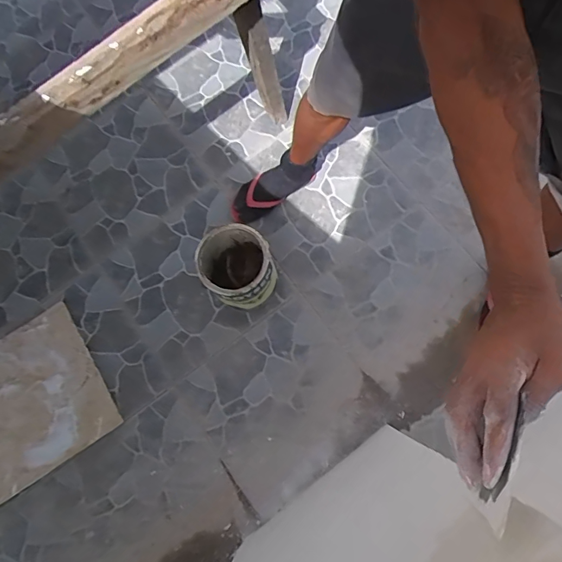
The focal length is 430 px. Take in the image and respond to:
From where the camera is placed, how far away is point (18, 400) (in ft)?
3.298

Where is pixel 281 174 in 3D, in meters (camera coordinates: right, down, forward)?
(0.001, -0.265, 1.056)

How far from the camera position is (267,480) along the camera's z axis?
3.139 feet

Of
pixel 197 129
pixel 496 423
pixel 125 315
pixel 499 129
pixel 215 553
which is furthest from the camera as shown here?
pixel 197 129

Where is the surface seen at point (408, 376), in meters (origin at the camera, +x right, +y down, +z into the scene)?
(0.292, 0.218, 0.972)

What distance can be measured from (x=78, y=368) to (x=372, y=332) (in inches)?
28.00

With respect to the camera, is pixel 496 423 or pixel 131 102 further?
pixel 131 102

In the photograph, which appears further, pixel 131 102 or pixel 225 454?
pixel 131 102

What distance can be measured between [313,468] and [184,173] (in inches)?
32.28

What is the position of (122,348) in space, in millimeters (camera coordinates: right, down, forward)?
(-390, 166, 1045)

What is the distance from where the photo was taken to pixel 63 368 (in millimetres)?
1027

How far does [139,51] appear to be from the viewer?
2.390 feet

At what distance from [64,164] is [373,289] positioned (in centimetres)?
85.5

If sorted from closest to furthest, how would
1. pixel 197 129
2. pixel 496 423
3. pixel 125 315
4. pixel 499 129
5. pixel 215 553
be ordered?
pixel 496 423, pixel 499 129, pixel 215 553, pixel 125 315, pixel 197 129

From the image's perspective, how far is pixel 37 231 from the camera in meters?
1.117

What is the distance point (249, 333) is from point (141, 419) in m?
0.322

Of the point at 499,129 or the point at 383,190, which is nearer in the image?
the point at 499,129

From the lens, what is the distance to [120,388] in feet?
3.362

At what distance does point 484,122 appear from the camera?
342mm

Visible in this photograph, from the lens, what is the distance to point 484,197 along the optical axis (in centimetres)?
35.7

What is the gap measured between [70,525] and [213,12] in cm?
111.0

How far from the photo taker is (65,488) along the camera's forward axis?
0.975 m

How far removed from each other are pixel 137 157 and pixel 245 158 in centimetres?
30.3
